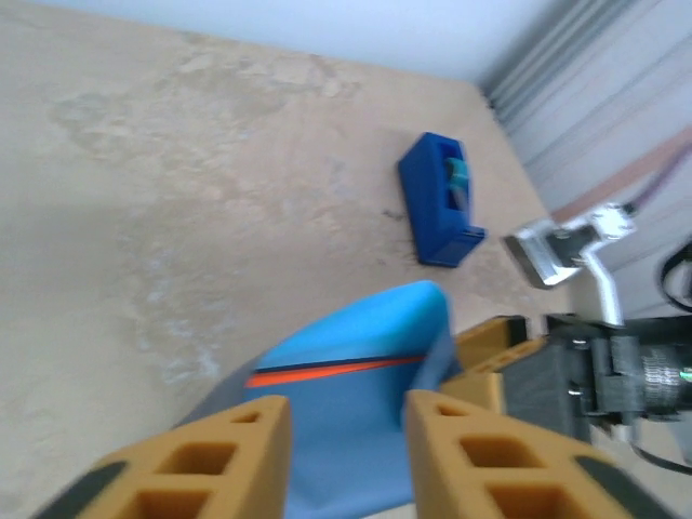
<question>If you stretched a string from the blue tape dispenser at x=439, y=200 straight to the box at x=334, y=371, how long would it be? (Unit: cm) Number only.</question>
<answer>31.9</answer>
<question>If you stretched a string from the spot at pixel x=189, y=310 straight to the spot at pixel x=79, y=388, how long would it be? (Unit: cm) Number only.</question>
<answer>9.5</answer>
<question>If you stretched a string from the spot at pixel x=633, y=262 straight to the spot at pixel x=20, y=28, how long would it be? (Unit: cm) Number only.</question>
<answer>83.8</answer>
<question>If you stretched a string from the spot at pixel x=621, y=167 straight to the spot at pixel x=65, y=370, how long would it be? (Unit: cm) Number only.</question>
<answer>76.4</answer>
